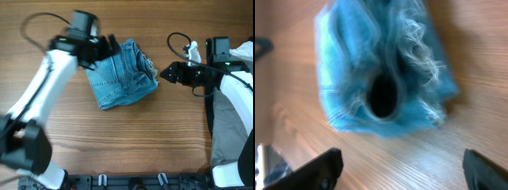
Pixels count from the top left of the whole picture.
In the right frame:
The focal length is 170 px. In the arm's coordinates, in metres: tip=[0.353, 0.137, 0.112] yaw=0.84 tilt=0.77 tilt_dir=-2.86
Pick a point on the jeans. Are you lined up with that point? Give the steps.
Jeans: pixel (378, 69)
Where the gripper would land if lowered straight down: (473, 122)
Error right in the picture ≈ -0.083 m
Error up in the picture ≈ 0.058 m
Picture right, in the arm's axes = (cos(yaw), sin(yaw)) = (cos(0.84), sin(0.84)) = (0.667, 0.745)
Picture up, in the arm's axes = (-sin(yaw), cos(yaw)) = (-0.745, 0.667)
Move = error right * picture right + error up * picture up = -0.083 * (0.667, 0.745) + 0.058 * (-0.745, 0.667) = (-0.099, -0.023) m
Goal = tip + move = (0.353, 0.137) + (-0.099, -0.023) = (0.254, 0.114) m
Distance to move = sqrt((-0.099)^2 + (-0.023)^2) = 0.102 m
Lined up (within 0.02 m)? 0.102 >= 0.02, so no
